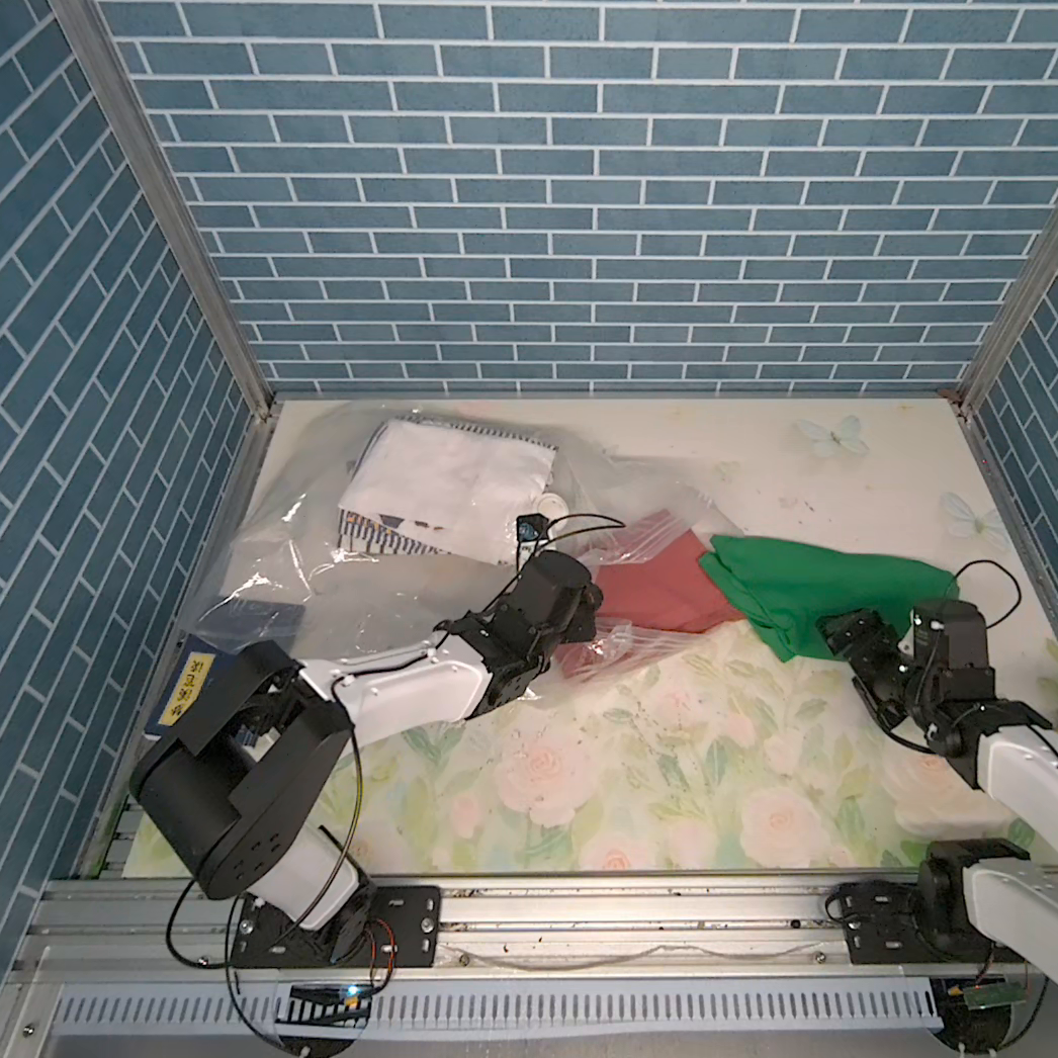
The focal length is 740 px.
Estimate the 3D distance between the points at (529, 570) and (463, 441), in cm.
41.2
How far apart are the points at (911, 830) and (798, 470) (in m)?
0.513
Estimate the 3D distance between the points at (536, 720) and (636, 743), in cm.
12.1
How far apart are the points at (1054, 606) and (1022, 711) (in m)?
0.498
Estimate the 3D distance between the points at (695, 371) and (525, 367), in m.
0.282
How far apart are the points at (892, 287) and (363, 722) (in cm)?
96.0
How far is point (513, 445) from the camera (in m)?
1.072
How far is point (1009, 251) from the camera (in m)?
1.058
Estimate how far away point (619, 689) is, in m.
0.915
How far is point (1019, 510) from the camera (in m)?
1.151
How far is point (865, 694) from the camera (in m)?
0.812
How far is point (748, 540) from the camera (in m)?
1.051
